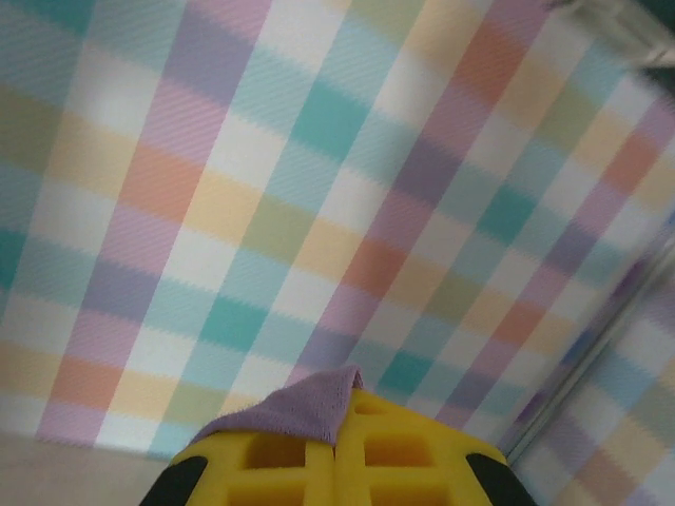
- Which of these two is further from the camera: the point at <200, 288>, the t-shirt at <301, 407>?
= point at <200, 288>
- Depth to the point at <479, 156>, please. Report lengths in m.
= 0.650
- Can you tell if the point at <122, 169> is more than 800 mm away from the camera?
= no
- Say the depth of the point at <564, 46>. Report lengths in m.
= 0.610
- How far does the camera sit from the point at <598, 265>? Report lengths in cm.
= 80.4
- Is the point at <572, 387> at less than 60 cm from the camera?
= no
